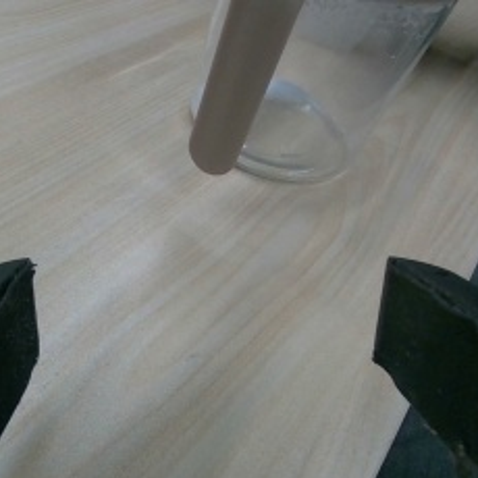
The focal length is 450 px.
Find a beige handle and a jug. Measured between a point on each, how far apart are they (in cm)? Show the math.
Beige handle: pixel (229, 115), depth ≈ 13.4 cm
Jug: pixel (310, 59), depth ≈ 14.6 cm
Gap in the image plane ≈ 3.5 cm
Depth gap = 14.6 − 13.4 = 1.2 cm
Straight-line distance = √(gap in the image plane² + depth gap²) = √(3.5² + 1.2²) = 3.7 cm
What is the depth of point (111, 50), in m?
0.228
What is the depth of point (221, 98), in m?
0.132
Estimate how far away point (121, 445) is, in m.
0.115
